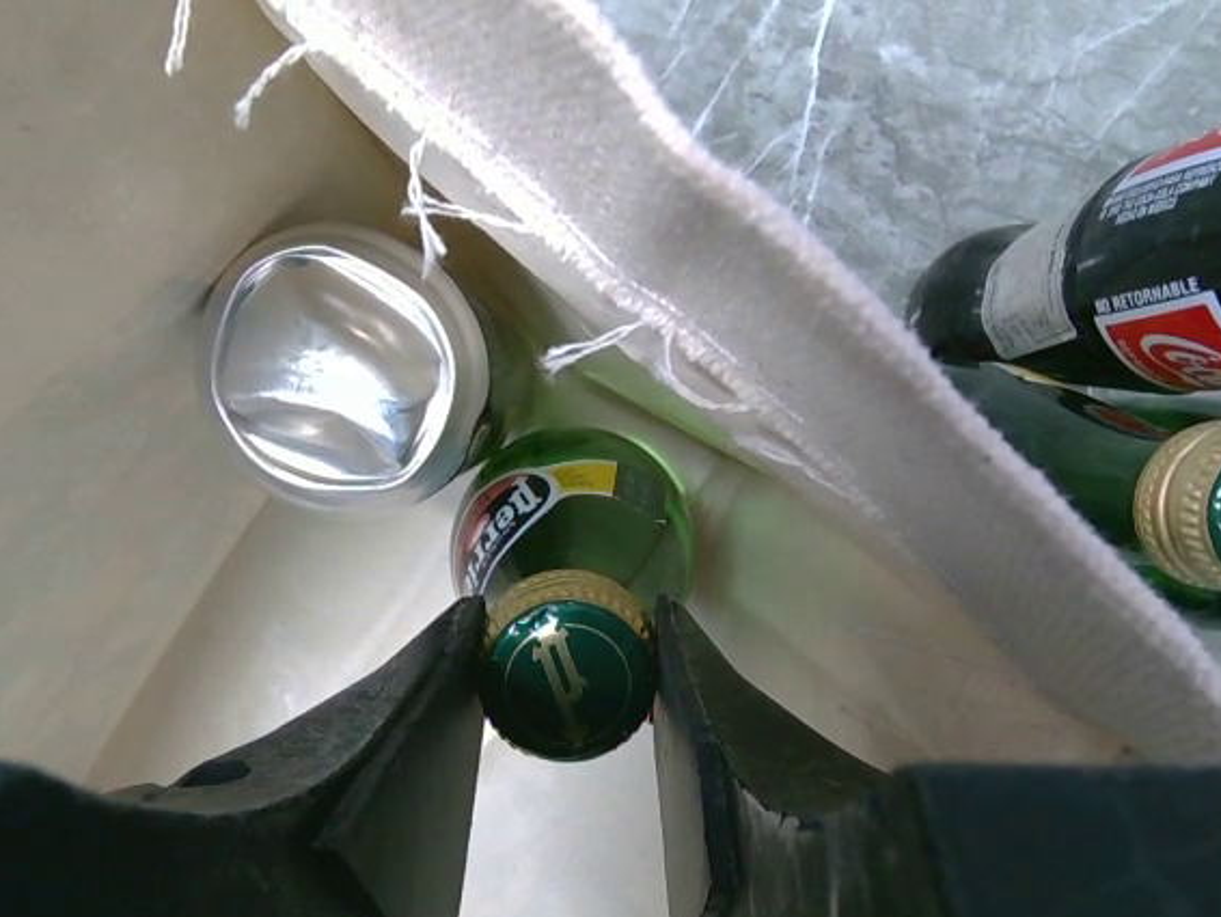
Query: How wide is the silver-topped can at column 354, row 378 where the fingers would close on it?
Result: About 56 millimetres.
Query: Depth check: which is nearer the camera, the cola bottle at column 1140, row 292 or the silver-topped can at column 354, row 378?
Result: The nearer one is the silver-topped can.
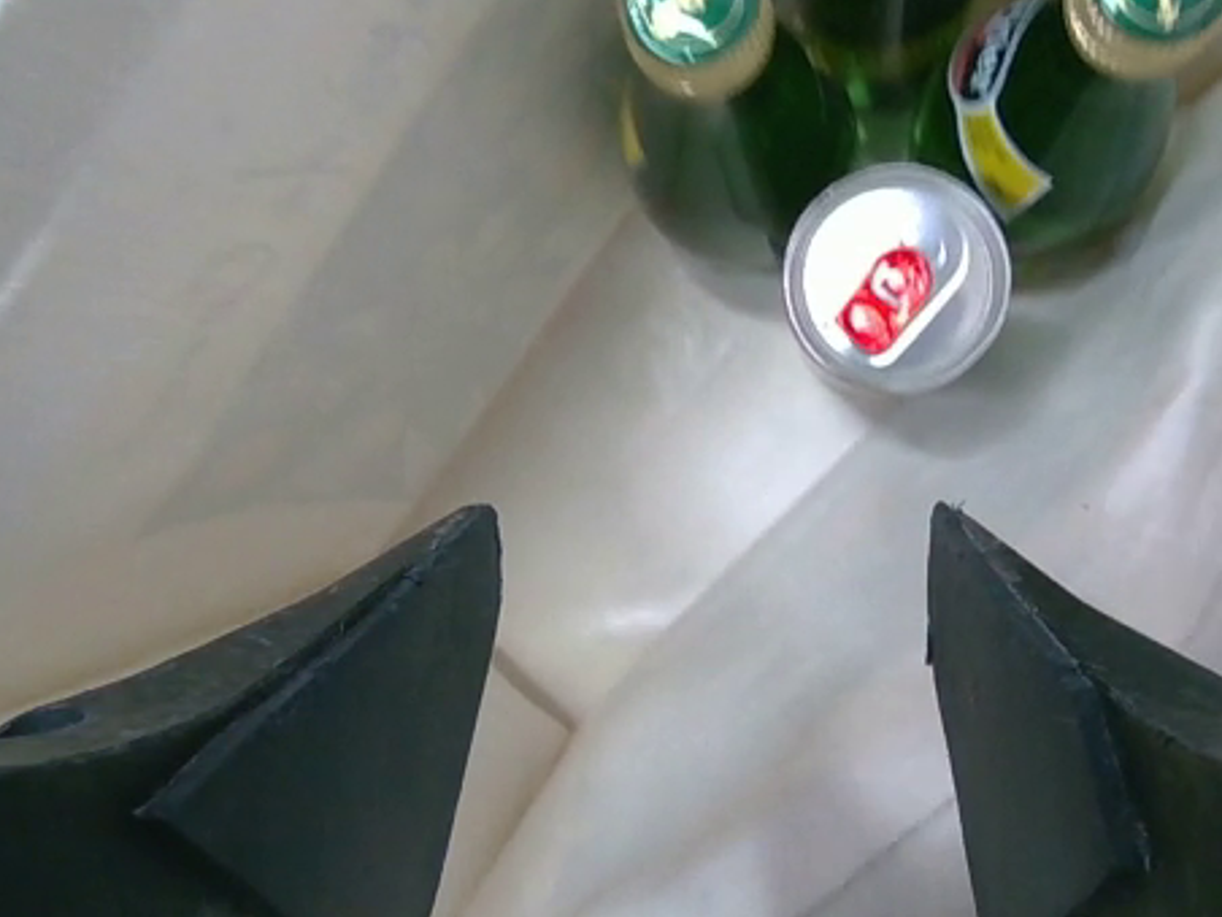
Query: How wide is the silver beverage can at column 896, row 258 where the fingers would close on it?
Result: About 51 millimetres.
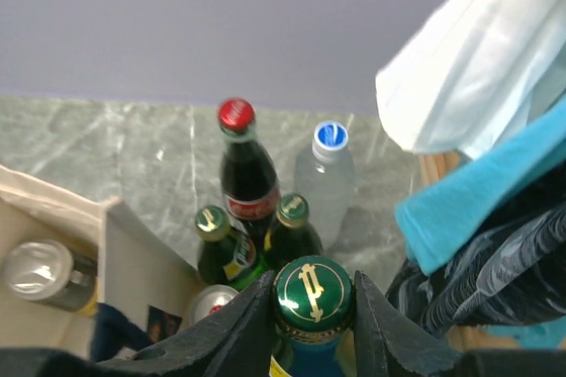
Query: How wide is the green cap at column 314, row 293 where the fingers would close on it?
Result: About 24 millimetres.
